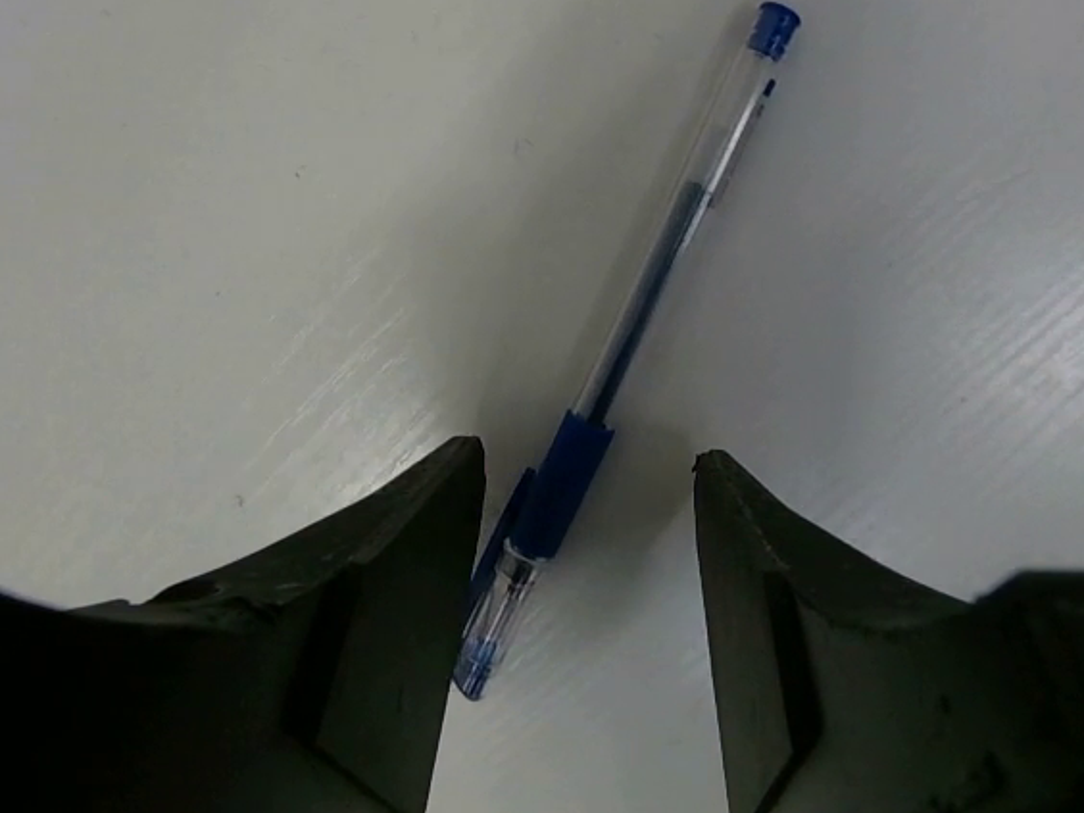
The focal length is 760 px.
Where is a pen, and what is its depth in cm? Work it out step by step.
Location: (541, 512)
Edge pixels: (455, 680), (790, 10)
Size in the image = sqrt((790 - 455)^2 + (680 - 10)^2) = 749 px
Actual size ≈ 14.9 cm
Distance = focal length * actual size / size in the image = 760 * 14.9 / 749 = 15.1 cm
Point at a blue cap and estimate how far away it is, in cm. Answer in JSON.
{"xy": [779, 22], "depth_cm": 13.4}
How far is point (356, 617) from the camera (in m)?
0.081
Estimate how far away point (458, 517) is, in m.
0.130
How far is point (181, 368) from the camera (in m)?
0.152
